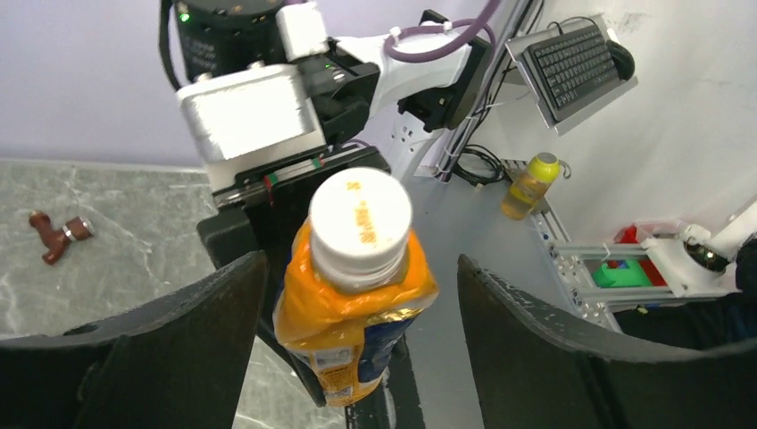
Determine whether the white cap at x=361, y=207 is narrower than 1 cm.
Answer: No
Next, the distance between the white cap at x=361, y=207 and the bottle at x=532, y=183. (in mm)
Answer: I'd say 848 mm.
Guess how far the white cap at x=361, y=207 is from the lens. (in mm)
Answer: Somewhere near 110 mm.
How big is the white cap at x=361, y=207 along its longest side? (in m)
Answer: Estimated 0.04 m.
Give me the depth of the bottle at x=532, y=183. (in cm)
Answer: 88 cm, roughly.
